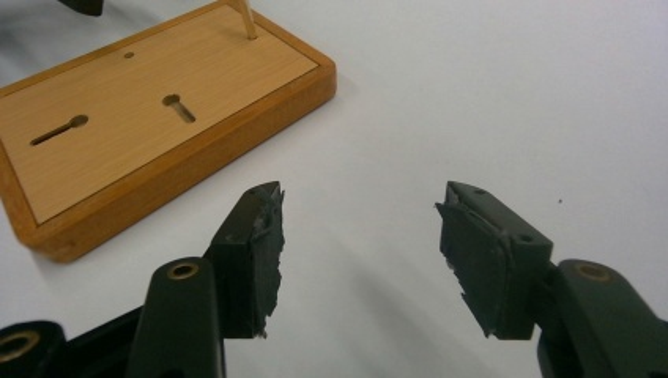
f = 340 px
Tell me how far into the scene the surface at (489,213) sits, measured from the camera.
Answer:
8.0 centimeters, roughly.
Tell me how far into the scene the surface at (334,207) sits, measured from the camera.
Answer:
16.9 centimeters, roughly.
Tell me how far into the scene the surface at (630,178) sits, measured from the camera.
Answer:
17.4 centimeters, roughly.
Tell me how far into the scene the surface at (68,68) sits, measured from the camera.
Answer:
20.1 centimeters, roughly.
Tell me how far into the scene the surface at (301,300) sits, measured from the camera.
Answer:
14.3 centimeters, roughly.
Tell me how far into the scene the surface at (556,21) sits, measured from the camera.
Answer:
25.9 centimeters, roughly.
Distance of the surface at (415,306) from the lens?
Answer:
The surface at (415,306) sits about 14.1 centimeters away.
